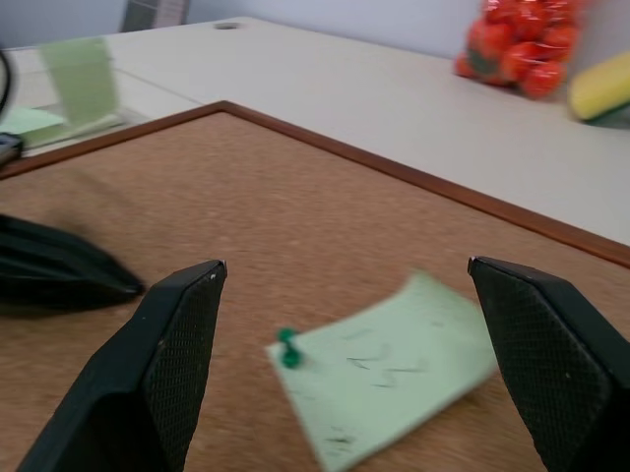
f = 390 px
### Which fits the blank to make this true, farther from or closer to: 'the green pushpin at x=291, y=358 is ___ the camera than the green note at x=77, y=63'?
Closer to

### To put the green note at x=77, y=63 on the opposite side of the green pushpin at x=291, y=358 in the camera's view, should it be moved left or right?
Right

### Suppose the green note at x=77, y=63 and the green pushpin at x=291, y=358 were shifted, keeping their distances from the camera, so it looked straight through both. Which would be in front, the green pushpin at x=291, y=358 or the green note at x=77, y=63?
The green pushpin

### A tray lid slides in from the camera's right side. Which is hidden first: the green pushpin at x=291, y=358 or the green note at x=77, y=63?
The green pushpin

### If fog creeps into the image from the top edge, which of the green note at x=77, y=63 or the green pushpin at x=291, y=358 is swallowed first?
The green note

